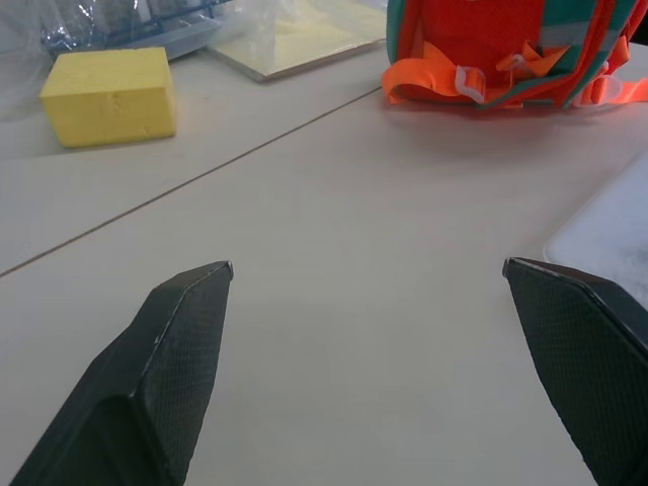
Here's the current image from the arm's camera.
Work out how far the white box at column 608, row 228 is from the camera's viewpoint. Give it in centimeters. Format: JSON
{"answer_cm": 23.0}
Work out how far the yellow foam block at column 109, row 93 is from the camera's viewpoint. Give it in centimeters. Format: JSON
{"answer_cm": 26.2}
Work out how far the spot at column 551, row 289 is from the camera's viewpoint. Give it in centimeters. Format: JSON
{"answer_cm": 8.1}
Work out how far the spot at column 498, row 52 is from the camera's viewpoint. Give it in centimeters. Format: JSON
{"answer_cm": 31.1}
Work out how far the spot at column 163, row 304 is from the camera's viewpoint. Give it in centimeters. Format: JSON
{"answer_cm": 7.0}
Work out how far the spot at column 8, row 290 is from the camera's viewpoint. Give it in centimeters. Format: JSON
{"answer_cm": 19.1}
